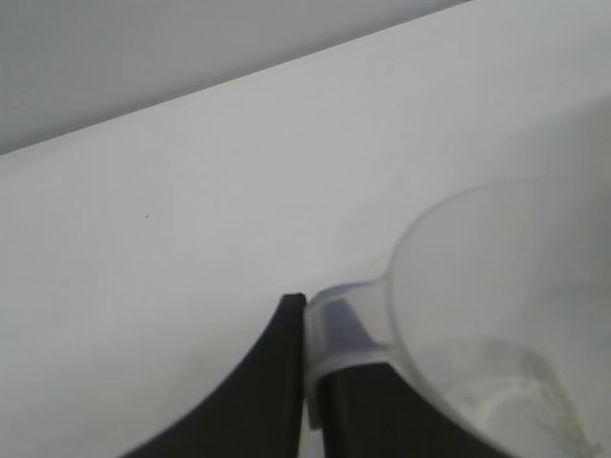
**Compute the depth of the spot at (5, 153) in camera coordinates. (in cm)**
Its depth is about 33.2 centimetres.

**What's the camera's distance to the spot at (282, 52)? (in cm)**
35.8 centimetres.

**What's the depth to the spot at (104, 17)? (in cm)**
It's roughly 30.1 centimetres from the lens.

